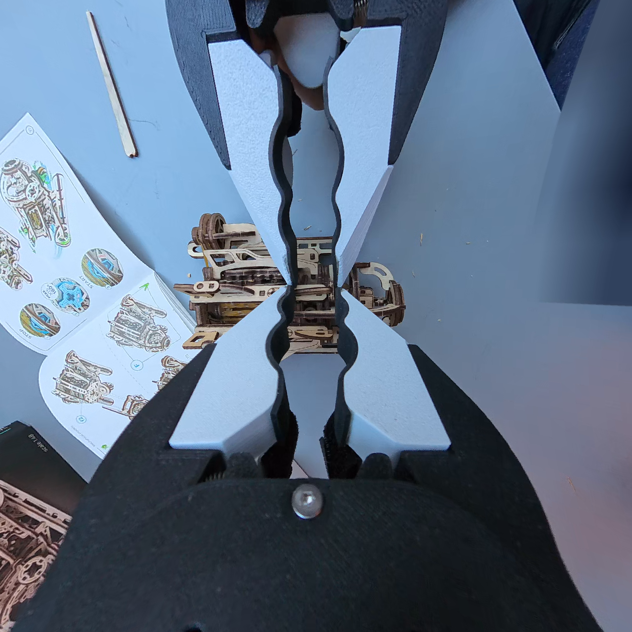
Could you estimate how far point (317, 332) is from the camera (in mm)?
156

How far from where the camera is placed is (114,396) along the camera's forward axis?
0.791 feet

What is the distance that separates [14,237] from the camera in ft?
0.747

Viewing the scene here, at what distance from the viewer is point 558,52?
0.786 feet

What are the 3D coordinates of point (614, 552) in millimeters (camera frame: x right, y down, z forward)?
(307, 243, 273)

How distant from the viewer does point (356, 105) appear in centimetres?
10.0

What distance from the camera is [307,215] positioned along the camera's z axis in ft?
0.714

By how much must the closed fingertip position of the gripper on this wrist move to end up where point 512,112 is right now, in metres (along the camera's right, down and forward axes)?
(0.145, -0.135, 0.043)

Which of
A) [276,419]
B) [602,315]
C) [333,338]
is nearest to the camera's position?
[276,419]

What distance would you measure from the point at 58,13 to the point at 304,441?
39.5 centimetres

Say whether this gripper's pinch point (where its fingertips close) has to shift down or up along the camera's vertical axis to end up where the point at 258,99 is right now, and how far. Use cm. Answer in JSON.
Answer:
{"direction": "up", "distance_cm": 6.9}

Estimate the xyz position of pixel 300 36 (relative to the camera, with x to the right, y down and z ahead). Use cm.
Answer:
(-0.6, -11.3, 10.7)

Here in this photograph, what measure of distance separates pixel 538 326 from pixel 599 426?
11.7cm

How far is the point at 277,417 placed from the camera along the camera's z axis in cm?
7.2

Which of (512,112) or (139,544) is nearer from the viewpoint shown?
(139,544)

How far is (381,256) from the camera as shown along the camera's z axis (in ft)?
0.728

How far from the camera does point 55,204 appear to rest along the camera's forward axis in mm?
219

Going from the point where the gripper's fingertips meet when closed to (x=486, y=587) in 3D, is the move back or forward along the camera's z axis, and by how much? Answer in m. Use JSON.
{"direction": "back", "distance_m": 0.113}

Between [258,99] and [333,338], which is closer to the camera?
[258,99]

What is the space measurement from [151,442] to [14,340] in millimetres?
310

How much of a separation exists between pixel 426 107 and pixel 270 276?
174 millimetres

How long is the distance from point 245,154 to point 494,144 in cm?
19.6

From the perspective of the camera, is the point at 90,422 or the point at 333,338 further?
the point at 90,422

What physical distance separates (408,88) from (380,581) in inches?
5.37

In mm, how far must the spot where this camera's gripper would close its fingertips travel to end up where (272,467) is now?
197

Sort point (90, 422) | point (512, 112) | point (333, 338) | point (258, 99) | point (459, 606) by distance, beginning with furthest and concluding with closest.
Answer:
point (90, 422) > point (512, 112) > point (333, 338) > point (258, 99) > point (459, 606)

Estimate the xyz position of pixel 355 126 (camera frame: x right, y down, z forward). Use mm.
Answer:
(16, -74, 103)
